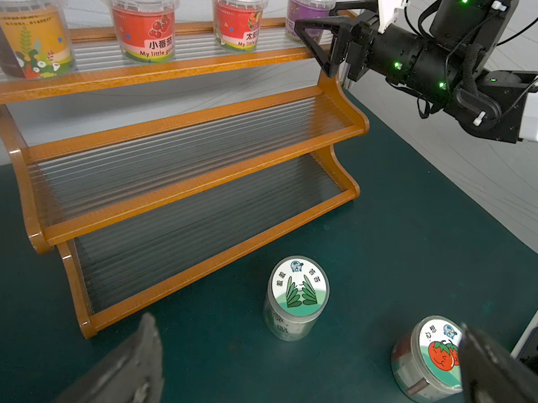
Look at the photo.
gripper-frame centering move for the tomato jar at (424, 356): Right: 5.7 inches, down: 11.0 inches.
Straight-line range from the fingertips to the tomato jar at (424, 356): 14.3 inches.
